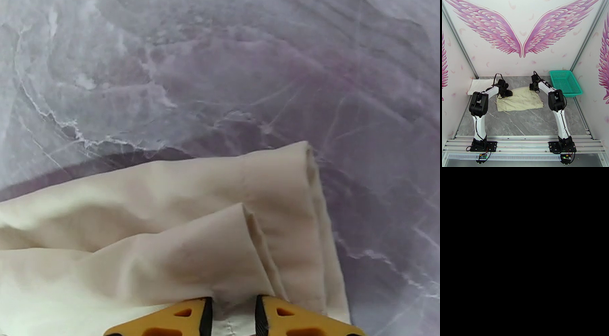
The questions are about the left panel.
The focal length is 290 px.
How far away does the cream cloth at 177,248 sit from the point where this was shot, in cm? 8.8 cm.
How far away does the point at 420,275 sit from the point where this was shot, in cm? 8.6 cm.
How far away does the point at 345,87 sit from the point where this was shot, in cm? 9.2 cm.
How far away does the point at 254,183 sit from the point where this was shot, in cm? 8.9 cm.
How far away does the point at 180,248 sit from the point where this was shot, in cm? 8.8 cm.
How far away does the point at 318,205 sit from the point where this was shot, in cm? 9.3 cm.
